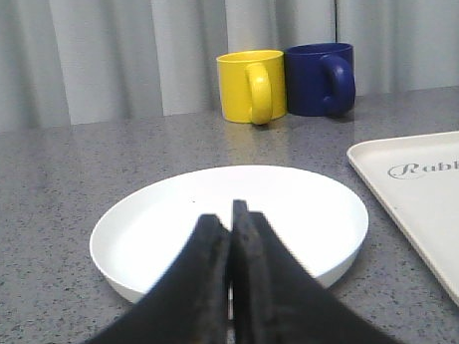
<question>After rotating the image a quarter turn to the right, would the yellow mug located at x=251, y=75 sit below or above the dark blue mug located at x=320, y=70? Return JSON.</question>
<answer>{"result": "above"}</answer>
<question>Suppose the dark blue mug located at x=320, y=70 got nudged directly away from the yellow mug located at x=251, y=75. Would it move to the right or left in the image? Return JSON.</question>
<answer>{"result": "right"}</answer>
